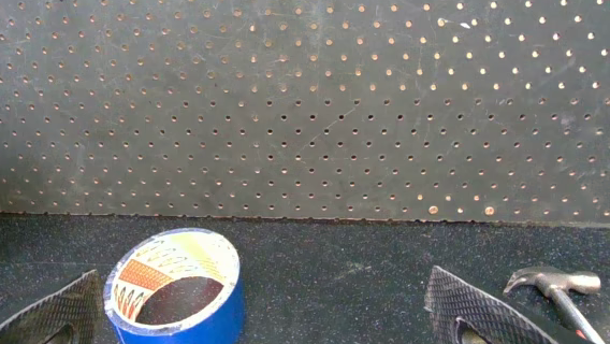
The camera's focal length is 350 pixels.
Query: With respect to the gripper, is the tape roll at (177, 290) located on the left or on the right?
(1) left (2) right
Result: 1
Query: From the wrist camera's point of view, how high or low is the tape roll at (177, 290) relative to the gripper's aim?
(1) 153 mm up (2) 153 mm down
Result: 2
Query: Could you tell me how far to the left or right the hammer at (557, 284) is from the fingers?
(1) 217 mm right (2) 217 mm left
Result: 1
Query: how far do I still have to push forward to be even with the hammer at (557, 284)
(1) 260 mm (2) 571 mm (3) 119 mm (4) 54 mm
Result: 3
Query: What is the forward (approach-axis) distance from the jaw tips to the tape roll at (177, 290)?
(1) 63 mm (2) 273 mm (3) 572 mm (4) 131 mm
Result: 4
